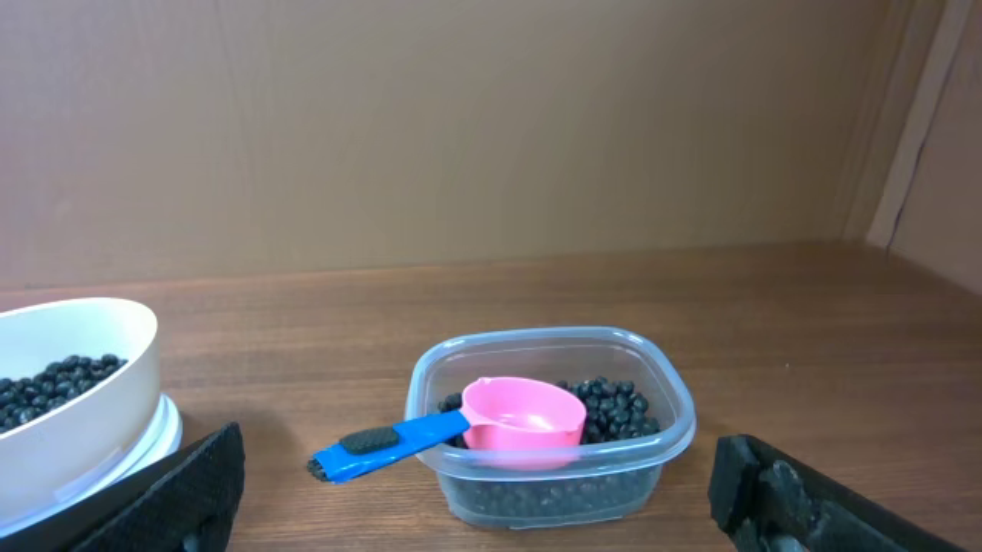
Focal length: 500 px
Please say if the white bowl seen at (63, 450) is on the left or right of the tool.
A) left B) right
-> A)
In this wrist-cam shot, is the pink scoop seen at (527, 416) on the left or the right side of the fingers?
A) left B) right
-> B)
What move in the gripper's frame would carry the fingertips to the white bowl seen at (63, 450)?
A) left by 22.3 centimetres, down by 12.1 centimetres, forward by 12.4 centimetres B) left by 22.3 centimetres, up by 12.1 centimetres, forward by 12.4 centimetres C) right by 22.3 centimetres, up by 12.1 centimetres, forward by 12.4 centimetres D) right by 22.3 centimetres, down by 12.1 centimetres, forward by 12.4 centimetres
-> A)
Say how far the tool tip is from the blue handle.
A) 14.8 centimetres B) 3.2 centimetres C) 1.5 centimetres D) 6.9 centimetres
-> A)
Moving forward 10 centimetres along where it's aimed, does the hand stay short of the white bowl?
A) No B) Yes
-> B)
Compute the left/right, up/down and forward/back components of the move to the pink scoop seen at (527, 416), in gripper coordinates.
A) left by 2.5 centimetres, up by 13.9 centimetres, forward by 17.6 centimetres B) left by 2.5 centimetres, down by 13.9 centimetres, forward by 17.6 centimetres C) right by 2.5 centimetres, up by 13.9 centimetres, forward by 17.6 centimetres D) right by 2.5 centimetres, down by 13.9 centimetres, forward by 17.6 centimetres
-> D)
